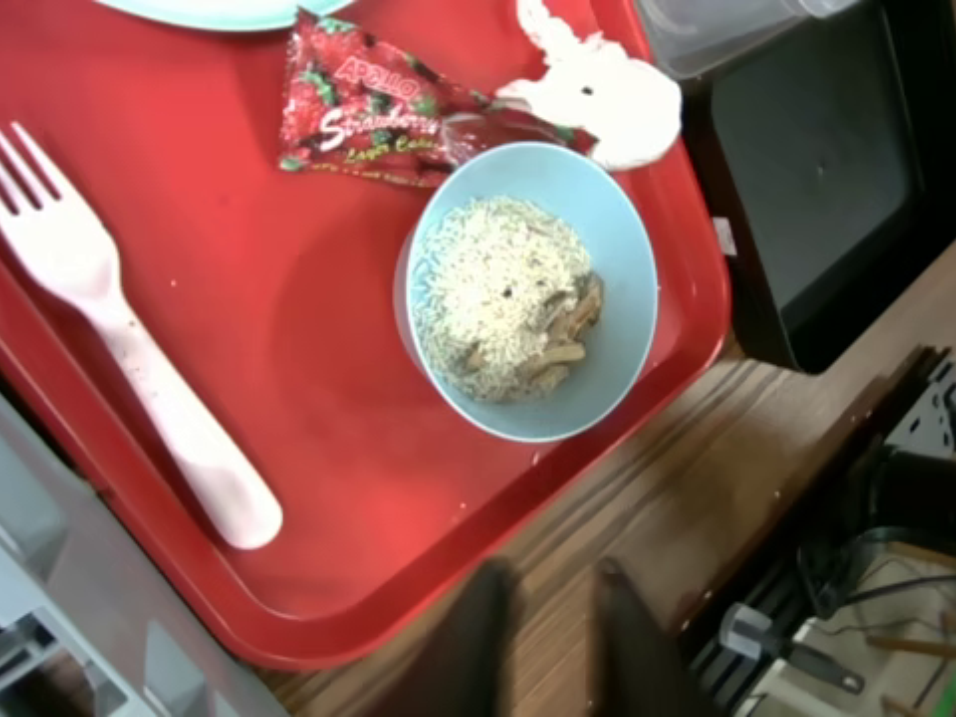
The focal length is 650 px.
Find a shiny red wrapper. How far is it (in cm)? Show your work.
Pixel: (383, 122)
Endpoints: (286, 89), (543, 120)
Apparent span = sqrt((543 - 286)^2 + (120 - 89)^2) = 259 px
True span ≈ 10.3 cm
Distance = focal length * true span / apparent span = 650 * 10.3 / 259 = 25.8 cm
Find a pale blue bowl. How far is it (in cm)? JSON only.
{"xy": [538, 172], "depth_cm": 27.2}
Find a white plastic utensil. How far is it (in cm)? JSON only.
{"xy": [50, 228], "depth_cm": 20.4}
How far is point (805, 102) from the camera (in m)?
0.42
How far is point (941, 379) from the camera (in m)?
0.50
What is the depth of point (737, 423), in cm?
40.4
